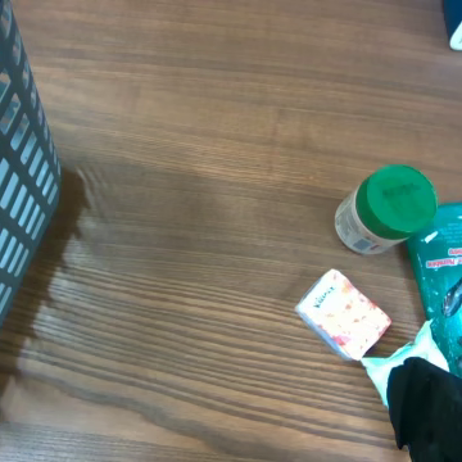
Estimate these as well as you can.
Query: width check, the bottle located at (386, 209) vs 13 cm: is it wider
Format: JSON
Result: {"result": false}
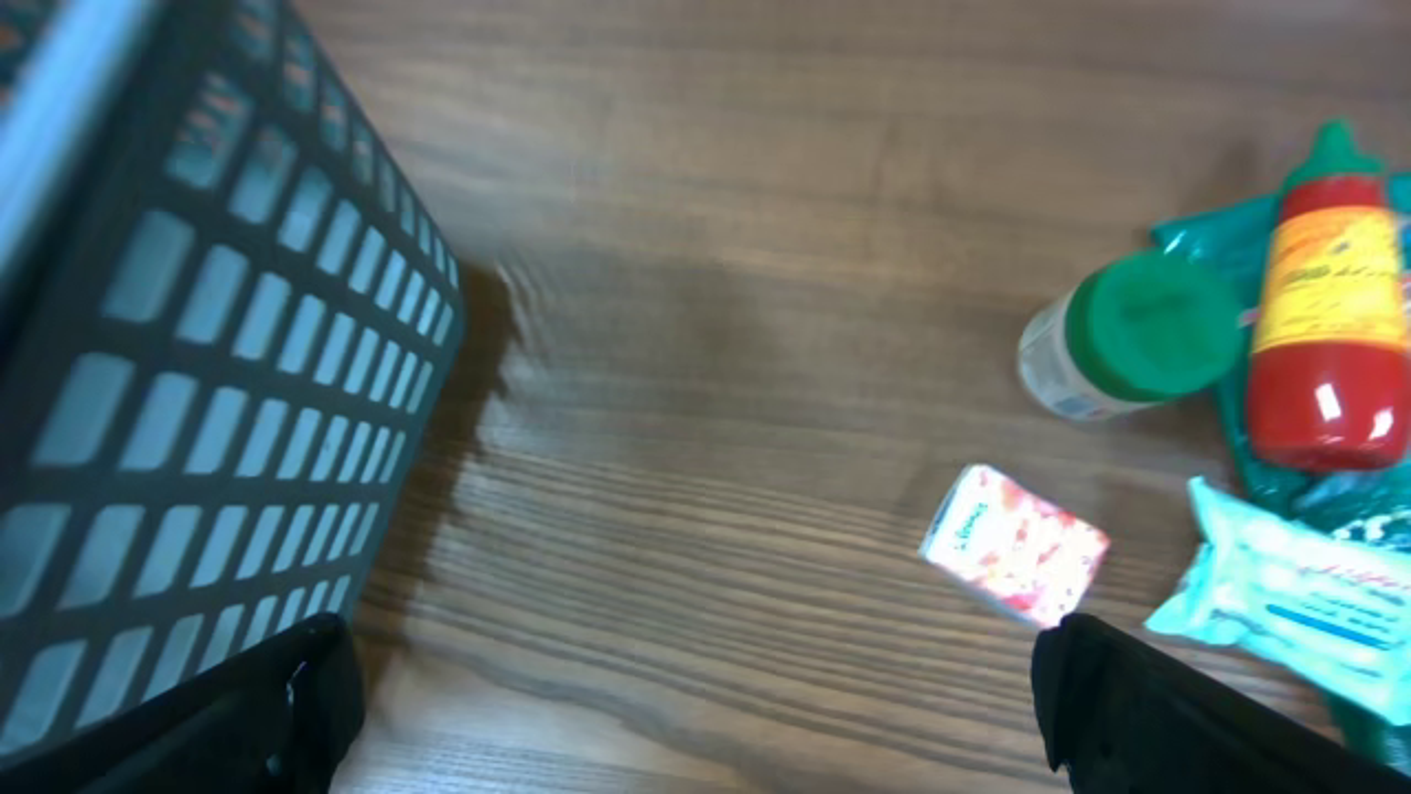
Query: width check, the red packet vs 4.2 cm: is it wider
Format: JSON
Result: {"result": true}
